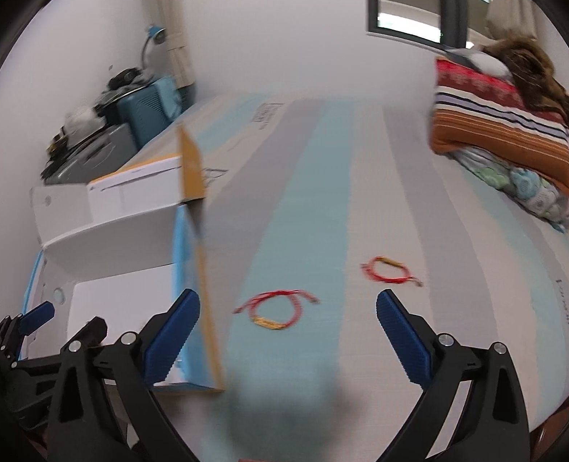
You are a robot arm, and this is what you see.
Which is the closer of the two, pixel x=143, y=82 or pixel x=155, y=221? pixel x=155, y=221
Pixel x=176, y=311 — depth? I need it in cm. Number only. 8.3
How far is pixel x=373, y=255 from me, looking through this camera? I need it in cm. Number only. 36.2
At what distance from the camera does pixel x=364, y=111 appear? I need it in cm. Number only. 88.2
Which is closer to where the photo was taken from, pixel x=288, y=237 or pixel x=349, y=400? pixel x=349, y=400
